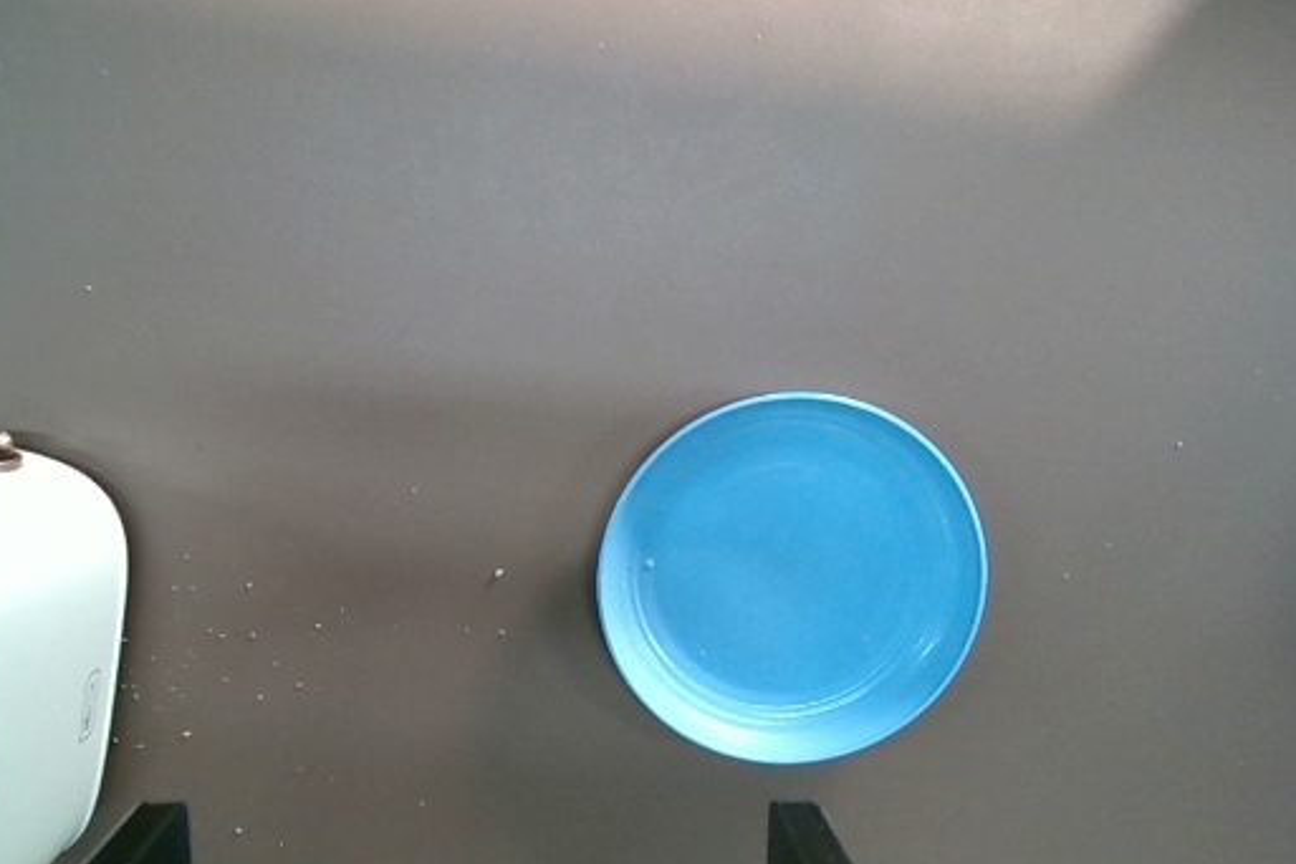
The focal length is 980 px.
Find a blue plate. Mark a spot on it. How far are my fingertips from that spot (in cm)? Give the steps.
Where the fingertips would meet: at (482, 823), depth ≈ 16.4 cm
Blue plate: at (792, 567), depth ≈ 51.8 cm
Forward = object depth − fingertip depth = 51.8 − 16.4 = 35.4 cm
Right of the fingertips ≈ 14.1 cm
Down from the fingertips ≈ -0.2 cm
Total distance = √(forward² + right² + down²) = √(35.4² + 14.1² + (-0.2)²) = 38.1 cm
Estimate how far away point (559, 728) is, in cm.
54.2
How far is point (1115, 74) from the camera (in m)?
0.48
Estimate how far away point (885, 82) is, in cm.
48.1
